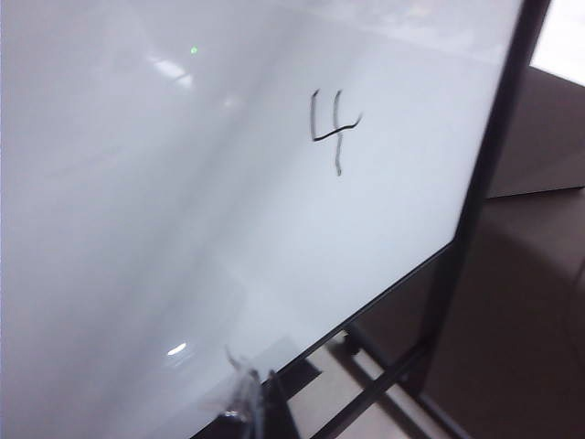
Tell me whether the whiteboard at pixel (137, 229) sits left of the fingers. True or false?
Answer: true
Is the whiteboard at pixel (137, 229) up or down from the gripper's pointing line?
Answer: down
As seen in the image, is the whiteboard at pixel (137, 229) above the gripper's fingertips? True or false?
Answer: true
